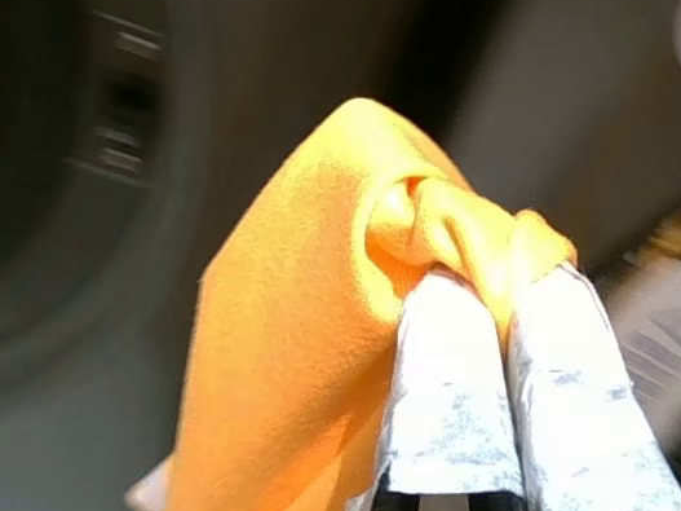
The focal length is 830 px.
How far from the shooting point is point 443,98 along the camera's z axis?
28.3cm

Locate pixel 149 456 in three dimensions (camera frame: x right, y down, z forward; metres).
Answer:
(-0.115, 0.122, 0.516)

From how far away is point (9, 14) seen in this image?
34.2cm

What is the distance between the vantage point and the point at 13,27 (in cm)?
34.7

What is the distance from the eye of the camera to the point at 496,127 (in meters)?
0.277

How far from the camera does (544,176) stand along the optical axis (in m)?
0.279

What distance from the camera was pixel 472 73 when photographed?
27.0 centimetres

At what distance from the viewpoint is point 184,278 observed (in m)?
0.412

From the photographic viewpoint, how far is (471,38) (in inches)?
10.46

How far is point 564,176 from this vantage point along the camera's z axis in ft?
0.907
